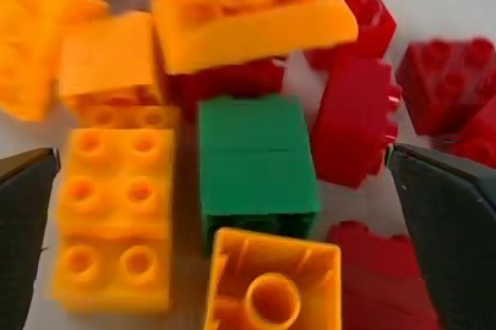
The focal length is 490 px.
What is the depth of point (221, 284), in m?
0.111
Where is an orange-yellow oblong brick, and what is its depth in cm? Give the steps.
Pixel: (119, 214)
Edge pixels: (110, 312), (116, 129)
Size in the image = √((116 - 110)² + (312 - 129)²) = 183 px
Real size ≈ 4.7 cm
Distance from the camera = focal length × real size / size in the image = 490 × 4.7 / 183 = 12.6 cm
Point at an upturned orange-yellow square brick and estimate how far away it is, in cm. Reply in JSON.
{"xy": [270, 306], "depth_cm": 10.6}
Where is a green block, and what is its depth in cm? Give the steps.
Pixel: (255, 160)
Edge pixels: (200, 175), (314, 167)
Size in the image = √((314 - 200)² + (175 - 167)²) = 114 px
Real size ≈ 3.0 cm
Distance from the camera = focal length × real size / size in the image = 490 × 3.0 / 114 = 12.9 cm
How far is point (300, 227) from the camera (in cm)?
12.6
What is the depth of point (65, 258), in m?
0.115
